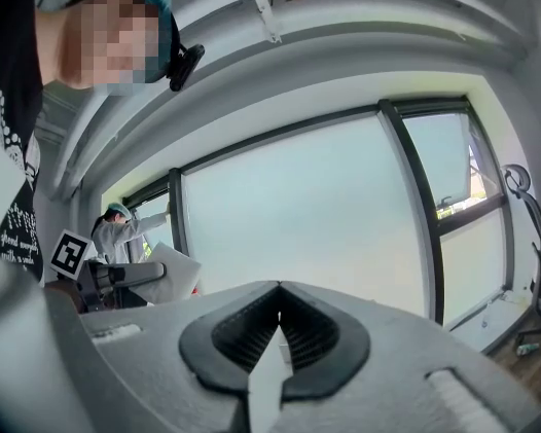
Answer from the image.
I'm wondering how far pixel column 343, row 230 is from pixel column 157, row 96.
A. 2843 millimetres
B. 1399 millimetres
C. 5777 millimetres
B
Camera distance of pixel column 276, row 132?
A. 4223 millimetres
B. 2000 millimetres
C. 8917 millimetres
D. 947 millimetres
D
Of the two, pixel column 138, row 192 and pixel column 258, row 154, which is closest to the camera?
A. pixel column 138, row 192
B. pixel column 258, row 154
B
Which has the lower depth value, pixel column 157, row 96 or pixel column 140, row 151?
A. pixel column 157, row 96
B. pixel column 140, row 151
A
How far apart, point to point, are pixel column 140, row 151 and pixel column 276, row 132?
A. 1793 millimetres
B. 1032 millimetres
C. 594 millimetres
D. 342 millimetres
B
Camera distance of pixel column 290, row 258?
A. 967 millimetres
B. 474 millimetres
A
